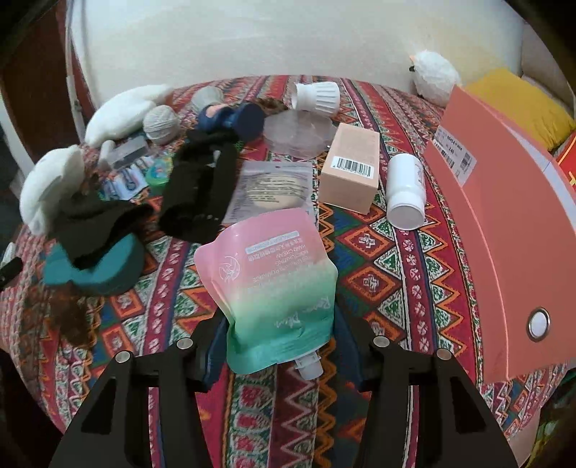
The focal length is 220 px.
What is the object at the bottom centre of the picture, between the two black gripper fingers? It is a soft pouch that fades from pink to green.
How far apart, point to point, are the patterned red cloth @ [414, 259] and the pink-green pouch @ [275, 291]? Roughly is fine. 157 millimetres
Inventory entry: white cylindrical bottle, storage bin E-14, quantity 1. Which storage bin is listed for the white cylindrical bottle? The bottle is listed in storage bin E-14.
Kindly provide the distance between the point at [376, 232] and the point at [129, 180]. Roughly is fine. 334 millimetres
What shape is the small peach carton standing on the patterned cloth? It is a rectangular box.
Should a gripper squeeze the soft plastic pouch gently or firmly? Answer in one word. Gently
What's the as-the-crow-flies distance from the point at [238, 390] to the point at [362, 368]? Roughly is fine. 110 millimetres
